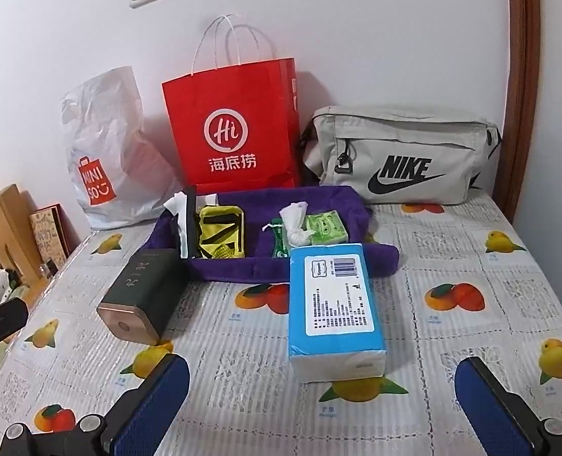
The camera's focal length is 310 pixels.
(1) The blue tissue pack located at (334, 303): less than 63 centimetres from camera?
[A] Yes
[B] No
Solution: [A] Yes
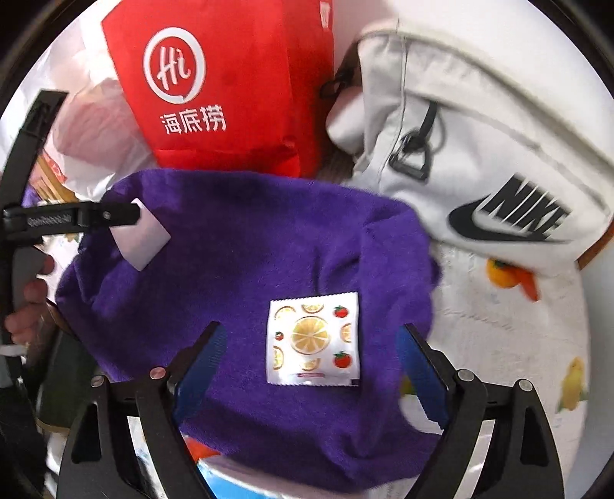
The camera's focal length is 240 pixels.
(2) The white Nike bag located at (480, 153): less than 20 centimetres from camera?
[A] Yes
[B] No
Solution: [A] Yes
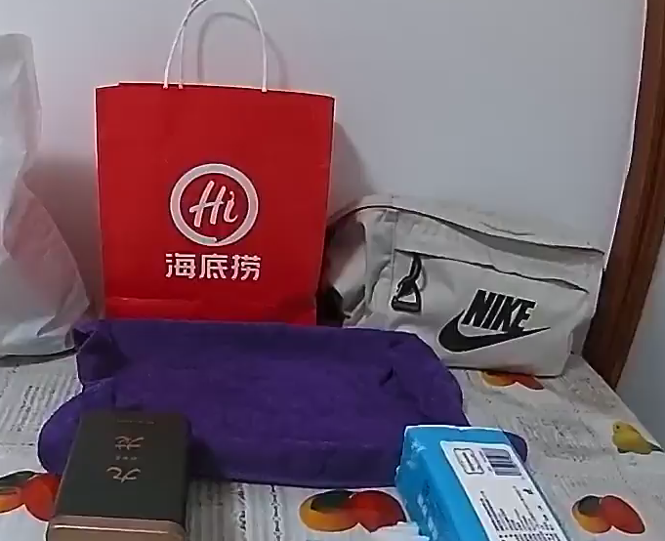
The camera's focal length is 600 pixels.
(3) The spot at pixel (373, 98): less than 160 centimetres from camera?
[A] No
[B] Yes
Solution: [B] Yes
